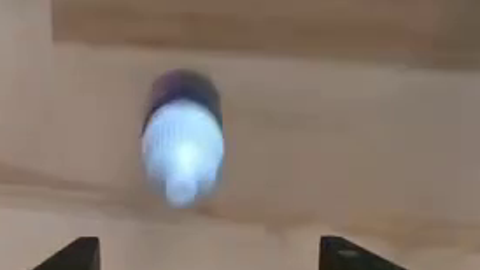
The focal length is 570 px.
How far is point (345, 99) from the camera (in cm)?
14.5
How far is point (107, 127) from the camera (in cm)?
15.2
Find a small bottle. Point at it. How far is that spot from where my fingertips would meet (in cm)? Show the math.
Where the fingertips would meet: at (211, 258), depth ~ 10.9 cm
Small bottle: at (181, 135), depth ~ 11.7 cm
Ahead = object depth - fingertip depth = 11.7 - 10.9 = 0.8 cm
Right of the fingertips ~ -0.5 cm
Down from the fingertips ~ -2.4 cm
Distance = sqrt(ahead**2 + right**2 + down**2) = sqrt(0.8**2 + (-0.5)**2 + (-2.4)**2) = 2.6 cm
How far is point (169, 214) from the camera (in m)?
0.163
